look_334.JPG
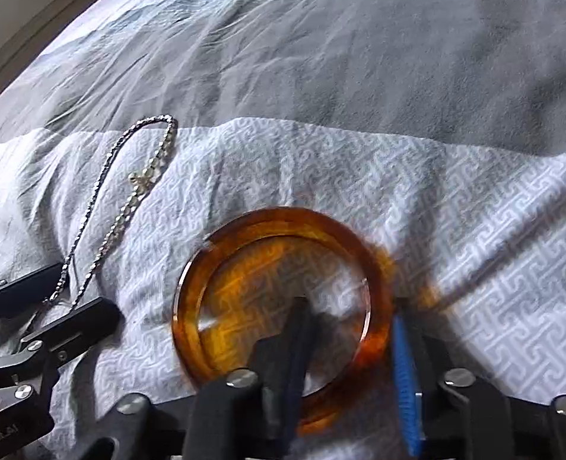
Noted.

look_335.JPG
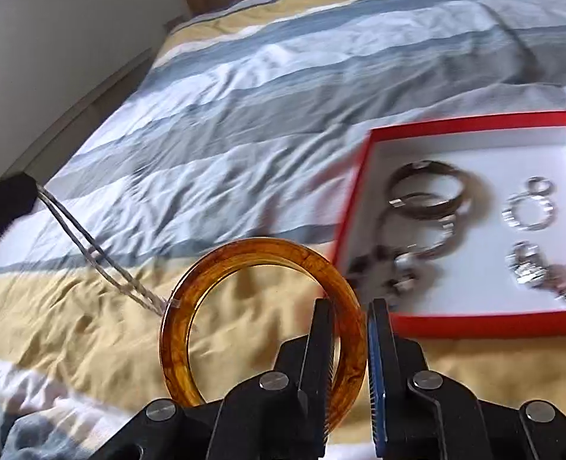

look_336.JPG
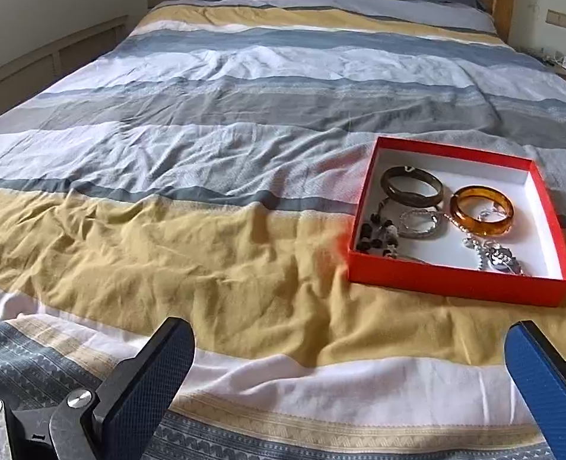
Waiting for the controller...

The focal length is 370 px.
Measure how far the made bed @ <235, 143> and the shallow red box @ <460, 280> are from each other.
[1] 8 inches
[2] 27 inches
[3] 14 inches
[3]
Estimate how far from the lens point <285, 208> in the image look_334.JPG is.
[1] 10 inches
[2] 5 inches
[2]
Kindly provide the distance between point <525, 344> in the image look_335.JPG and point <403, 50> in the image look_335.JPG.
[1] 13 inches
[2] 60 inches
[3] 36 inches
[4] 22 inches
[4]
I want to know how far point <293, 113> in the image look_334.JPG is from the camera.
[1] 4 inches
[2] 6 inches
[2]
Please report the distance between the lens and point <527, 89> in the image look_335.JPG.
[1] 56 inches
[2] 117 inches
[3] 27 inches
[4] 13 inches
[4]
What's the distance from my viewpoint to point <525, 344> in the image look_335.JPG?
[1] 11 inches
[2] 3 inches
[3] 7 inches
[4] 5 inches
[3]
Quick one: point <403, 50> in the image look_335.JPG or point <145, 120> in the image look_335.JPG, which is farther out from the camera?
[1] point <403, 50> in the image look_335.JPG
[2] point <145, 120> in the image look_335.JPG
[2]
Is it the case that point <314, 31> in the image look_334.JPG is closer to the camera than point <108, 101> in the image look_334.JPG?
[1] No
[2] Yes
[2]
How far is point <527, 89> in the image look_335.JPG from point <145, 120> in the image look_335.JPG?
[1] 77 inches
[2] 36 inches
[2]
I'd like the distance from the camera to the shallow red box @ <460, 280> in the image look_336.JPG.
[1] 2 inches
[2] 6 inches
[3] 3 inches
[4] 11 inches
[4]
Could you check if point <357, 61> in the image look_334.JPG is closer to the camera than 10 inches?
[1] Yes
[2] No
[1]
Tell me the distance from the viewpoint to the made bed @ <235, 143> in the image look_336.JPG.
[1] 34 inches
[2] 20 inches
[2]
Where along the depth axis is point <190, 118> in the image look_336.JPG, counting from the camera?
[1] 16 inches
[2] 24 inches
[2]
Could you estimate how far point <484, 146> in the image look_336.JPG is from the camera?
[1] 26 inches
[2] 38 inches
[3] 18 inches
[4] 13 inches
[3]
